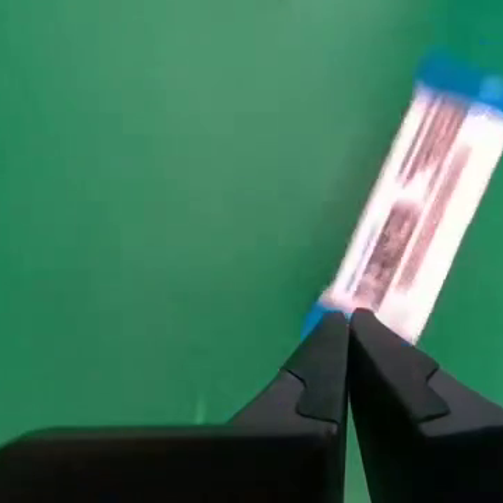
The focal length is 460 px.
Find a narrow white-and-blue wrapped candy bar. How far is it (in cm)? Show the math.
Pixel: (433, 196)
Opposite edges: (379, 176), (473, 216)
Apparent span = sqrt((473 - 379)^2 + (216 - 176)^2) = 102 px
Real span ≈ 3.0 cm
Depth = focal length * real span / apparent span = 460 * 3.0 / 102 = 13.5 cm
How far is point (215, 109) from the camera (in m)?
0.149
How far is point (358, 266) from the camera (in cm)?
13.8
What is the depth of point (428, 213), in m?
0.136
